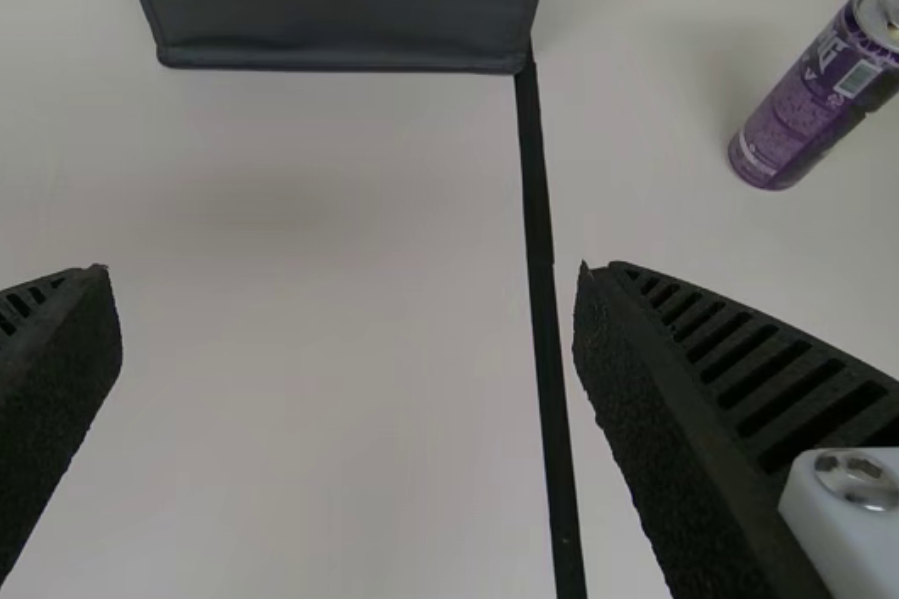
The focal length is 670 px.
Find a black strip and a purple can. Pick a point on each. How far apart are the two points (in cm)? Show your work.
Black strip: at (535, 173), depth ≈ 49.8 cm
Purple can: at (877, 44), depth ≈ 36.9 cm
Gap in the image plane ≈ 17.6 cm
Depth gap = 49.8 − 36.9 = 12.9 cm
Distance = √(gap in the image plane² + depth gap²) = √(17.6² + 12.9²) = 21.8 cm
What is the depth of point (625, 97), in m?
0.53
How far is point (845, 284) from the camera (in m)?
0.47
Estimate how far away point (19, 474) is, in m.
0.08
